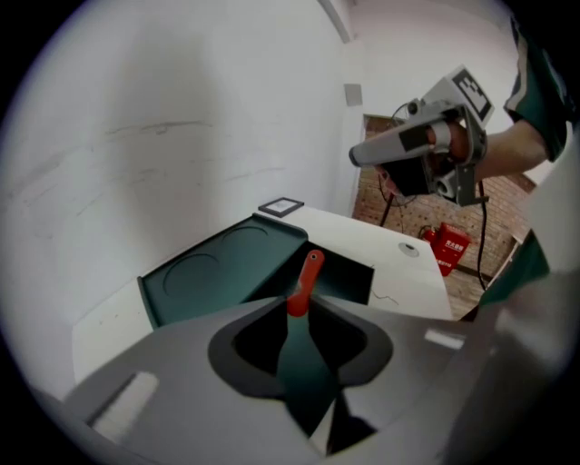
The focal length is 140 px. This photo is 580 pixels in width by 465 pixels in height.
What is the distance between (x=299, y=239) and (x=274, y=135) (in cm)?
41.9

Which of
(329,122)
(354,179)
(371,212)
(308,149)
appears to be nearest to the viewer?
(308,149)

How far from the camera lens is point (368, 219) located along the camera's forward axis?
1495mm

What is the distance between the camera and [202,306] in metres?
0.123

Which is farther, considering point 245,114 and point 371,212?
point 371,212

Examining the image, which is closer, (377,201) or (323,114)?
(323,114)

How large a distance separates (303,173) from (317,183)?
0.221m

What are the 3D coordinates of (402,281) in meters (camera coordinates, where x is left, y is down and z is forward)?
(-0.219, 0.095, 0.215)

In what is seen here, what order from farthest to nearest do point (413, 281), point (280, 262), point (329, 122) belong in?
point (329, 122) > point (413, 281) > point (280, 262)

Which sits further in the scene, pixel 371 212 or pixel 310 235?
pixel 371 212

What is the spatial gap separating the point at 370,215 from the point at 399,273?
1.453 m

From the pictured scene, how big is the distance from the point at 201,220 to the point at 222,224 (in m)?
0.069

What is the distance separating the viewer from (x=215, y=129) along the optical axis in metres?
0.265

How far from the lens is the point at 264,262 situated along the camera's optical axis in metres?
0.185

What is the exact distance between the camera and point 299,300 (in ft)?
0.349

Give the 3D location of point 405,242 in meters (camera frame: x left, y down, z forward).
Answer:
(-0.323, 0.030, 0.317)

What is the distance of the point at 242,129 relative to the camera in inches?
12.79

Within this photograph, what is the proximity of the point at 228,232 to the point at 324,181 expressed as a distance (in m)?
0.920

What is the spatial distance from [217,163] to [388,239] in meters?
0.502

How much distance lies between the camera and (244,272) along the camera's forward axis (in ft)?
0.557

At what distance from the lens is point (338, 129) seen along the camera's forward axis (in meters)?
0.917

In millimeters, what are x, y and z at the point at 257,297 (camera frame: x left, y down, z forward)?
(39, 78, 154)

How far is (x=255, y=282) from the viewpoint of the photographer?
0.158 metres
